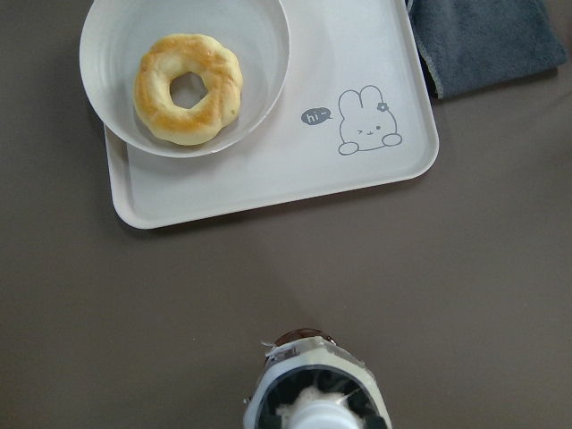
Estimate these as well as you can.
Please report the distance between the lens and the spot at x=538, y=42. 37.7 centimeters
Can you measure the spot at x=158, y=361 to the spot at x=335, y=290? 17.4 centimeters
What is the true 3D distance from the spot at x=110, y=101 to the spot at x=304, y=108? 18.7 centimeters
